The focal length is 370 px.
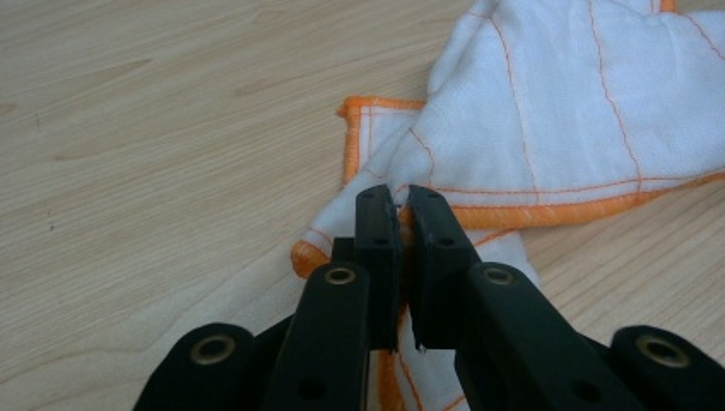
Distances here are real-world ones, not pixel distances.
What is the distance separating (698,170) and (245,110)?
197 mm

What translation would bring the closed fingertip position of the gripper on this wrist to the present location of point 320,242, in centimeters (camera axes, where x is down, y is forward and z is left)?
(0.5, 1.7, 2.4)

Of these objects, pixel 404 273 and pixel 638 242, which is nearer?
pixel 404 273

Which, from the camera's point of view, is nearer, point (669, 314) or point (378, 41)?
point (669, 314)

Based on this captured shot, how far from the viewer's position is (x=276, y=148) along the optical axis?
6.95 inches

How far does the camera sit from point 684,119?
0.141 metres

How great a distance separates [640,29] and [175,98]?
22.4 cm

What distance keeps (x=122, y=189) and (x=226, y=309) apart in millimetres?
80

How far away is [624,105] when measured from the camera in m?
0.145

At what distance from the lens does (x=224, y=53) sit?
8.43 inches

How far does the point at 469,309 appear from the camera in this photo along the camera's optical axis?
0.070 meters

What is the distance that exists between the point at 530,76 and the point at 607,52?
0.045 m

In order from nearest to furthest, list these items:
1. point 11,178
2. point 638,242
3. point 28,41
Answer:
point 638,242, point 11,178, point 28,41

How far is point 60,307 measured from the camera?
0.141 meters

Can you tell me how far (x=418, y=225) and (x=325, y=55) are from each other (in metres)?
0.156

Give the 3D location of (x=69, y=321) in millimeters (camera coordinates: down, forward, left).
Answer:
(43, 138, 110)

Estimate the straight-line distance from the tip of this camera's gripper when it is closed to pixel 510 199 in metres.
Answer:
0.037

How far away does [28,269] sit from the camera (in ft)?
0.489

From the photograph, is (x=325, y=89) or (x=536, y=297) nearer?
(x=536, y=297)

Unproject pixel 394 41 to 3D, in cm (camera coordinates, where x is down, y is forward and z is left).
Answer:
(-9.5, 21.4, -1.8)

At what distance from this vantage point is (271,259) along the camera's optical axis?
14.8 centimetres

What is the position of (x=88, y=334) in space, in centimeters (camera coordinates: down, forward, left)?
(4.7, 13.5, 10.1)

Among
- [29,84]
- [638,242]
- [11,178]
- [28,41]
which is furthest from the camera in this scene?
[28,41]

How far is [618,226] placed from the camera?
150 mm

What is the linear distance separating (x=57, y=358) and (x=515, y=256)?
167 mm

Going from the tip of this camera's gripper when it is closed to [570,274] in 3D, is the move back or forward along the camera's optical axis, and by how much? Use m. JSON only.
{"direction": "forward", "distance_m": 0.027}

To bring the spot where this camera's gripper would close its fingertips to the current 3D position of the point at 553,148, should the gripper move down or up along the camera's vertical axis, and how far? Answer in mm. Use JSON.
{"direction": "up", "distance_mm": 27}
